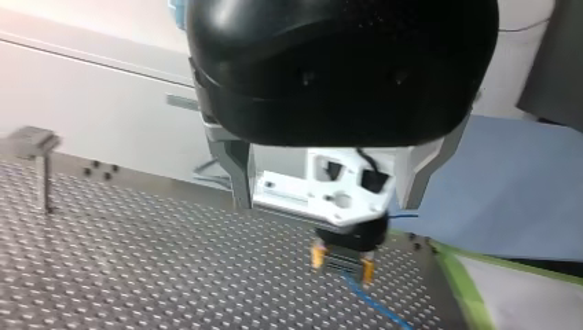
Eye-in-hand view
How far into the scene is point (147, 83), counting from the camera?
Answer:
Maybe 107.5 centimetres.
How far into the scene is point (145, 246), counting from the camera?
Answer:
Maybe 51.6 centimetres.
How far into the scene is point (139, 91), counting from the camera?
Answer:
Maybe 108.6 centimetres.
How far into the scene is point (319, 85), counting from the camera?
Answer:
Maybe 8.2 centimetres.
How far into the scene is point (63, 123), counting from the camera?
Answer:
Maybe 113.2 centimetres.
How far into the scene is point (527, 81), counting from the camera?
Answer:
Maybe 124.0 centimetres.
